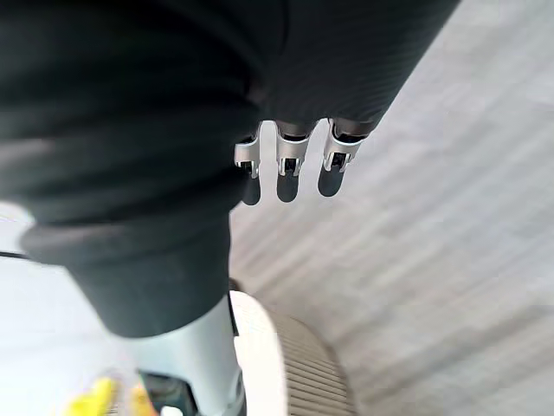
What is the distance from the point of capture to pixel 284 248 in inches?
37.34

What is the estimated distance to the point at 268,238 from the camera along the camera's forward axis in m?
1.04

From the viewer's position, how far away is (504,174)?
0.56m

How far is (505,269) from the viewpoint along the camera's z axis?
1.605 ft

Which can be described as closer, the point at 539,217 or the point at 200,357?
the point at 200,357

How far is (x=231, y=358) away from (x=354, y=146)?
4.42 inches

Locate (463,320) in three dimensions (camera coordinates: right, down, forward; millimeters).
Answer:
(374, 197, 504)

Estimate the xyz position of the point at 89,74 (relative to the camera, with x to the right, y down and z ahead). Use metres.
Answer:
(-0.027, -0.021, 0.038)

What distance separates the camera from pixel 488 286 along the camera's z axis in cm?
49.7

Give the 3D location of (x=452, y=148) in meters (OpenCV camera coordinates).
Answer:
(0.458, -0.175, 0.657)

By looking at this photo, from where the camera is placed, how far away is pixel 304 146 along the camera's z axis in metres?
0.15

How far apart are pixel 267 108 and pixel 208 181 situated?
27mm

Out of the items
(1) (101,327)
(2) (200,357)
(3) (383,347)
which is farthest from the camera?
(1) (101,327)

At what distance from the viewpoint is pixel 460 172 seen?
62.0 centimetres

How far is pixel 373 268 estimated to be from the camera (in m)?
0.68

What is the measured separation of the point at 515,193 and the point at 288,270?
2.003ft

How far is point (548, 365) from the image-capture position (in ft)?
1.30

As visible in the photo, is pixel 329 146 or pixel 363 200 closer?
pixel 329 146

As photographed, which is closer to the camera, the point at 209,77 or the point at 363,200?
the point at 209,77

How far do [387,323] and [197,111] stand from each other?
0.68 m

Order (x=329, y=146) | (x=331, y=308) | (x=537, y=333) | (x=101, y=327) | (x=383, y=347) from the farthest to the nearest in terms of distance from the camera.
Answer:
(x=101, y=327) > (x=331, y=308) > (x=383, y=347) > (x=537, y=333) > (x=329, y=146)

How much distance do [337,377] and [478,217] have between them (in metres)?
0.48

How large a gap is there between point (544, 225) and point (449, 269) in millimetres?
176
